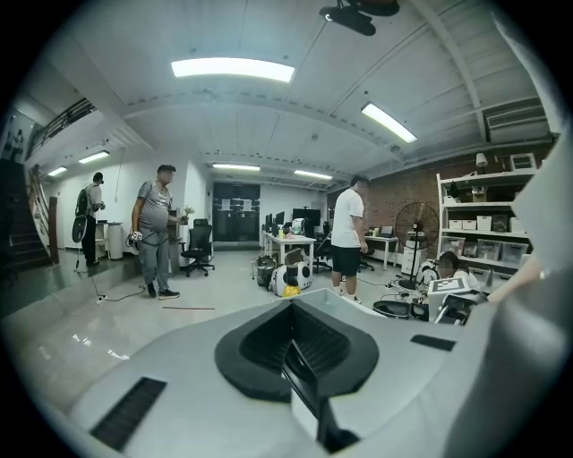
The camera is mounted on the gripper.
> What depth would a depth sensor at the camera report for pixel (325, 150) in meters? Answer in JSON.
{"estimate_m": 2.96}
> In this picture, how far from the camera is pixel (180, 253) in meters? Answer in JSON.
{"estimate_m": 2.28}
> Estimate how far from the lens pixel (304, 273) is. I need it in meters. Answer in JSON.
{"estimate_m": 2.02}
